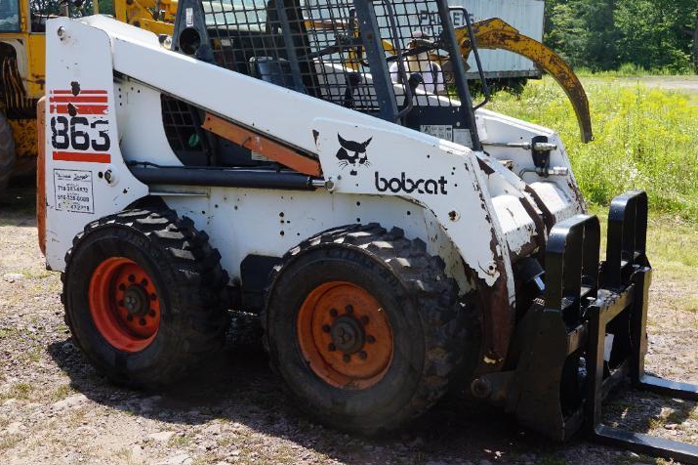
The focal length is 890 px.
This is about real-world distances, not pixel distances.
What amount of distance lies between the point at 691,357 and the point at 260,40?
312 centimetres

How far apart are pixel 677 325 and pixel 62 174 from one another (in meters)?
4.00

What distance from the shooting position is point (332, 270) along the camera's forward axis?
3982mm

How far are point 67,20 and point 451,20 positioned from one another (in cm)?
218

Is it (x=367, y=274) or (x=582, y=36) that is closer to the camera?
(x=367, y=274)

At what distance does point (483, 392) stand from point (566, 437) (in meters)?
0.42

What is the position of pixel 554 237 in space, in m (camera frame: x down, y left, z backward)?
(0.02, -0.88, -3.87)

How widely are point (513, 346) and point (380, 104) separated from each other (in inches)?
54.2

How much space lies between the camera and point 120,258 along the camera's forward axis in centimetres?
465

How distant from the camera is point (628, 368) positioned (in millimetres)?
4834

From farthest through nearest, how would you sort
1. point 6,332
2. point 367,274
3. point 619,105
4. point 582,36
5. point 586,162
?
point 582,36
point 619,105
point 586,162
point 6,332
point 367,274

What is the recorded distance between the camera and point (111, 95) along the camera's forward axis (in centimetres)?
482

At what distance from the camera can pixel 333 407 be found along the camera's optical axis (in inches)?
161

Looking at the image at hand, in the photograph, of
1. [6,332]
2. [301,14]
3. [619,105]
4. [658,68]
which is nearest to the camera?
[301,14]

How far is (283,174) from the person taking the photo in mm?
4410

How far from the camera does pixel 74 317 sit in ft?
15.8

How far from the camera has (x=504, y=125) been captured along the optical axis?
5.61m

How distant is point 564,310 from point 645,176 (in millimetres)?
6196

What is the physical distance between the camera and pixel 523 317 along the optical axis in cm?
402

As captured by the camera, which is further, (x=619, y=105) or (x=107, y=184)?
(x=619, y=105)

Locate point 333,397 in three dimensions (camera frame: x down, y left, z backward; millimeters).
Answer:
(760, 73, -4114)

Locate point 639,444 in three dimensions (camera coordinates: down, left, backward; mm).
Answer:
(934, -1278, -4001)
